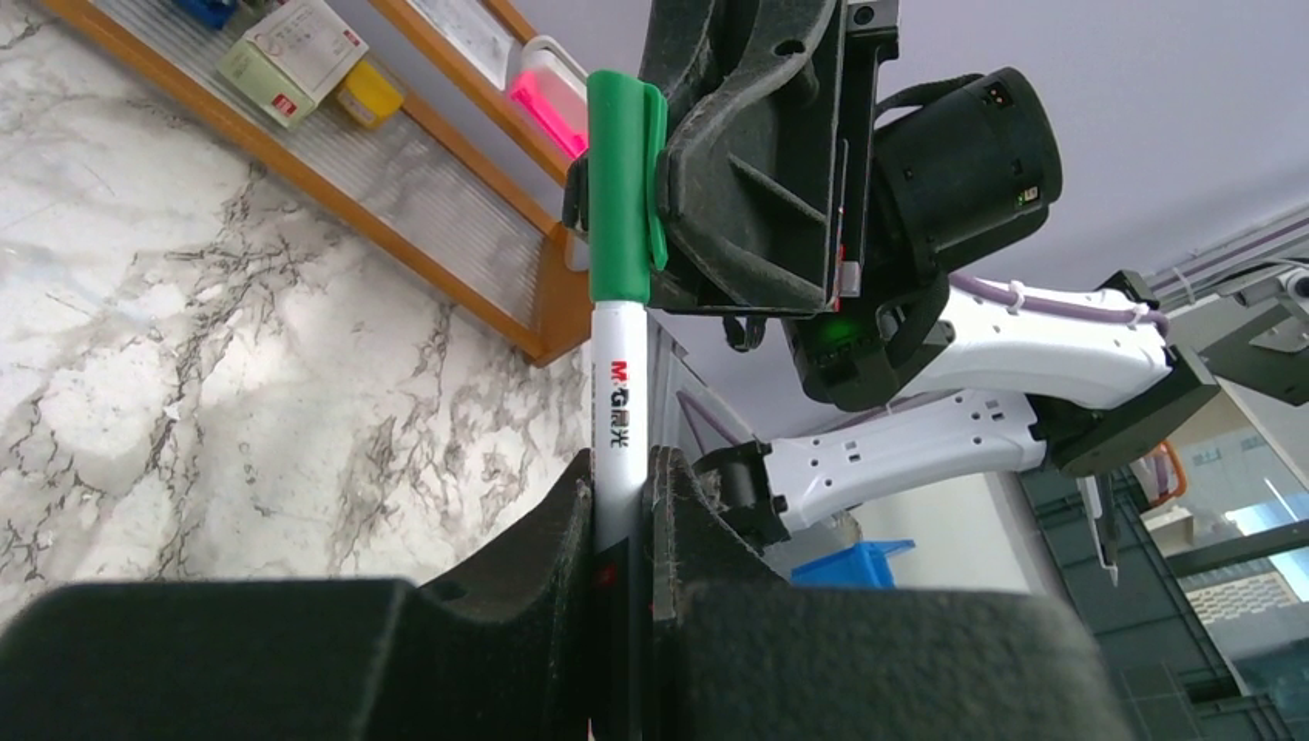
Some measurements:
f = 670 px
Physically, the green cap at (624,101) is about four centimetres in length.
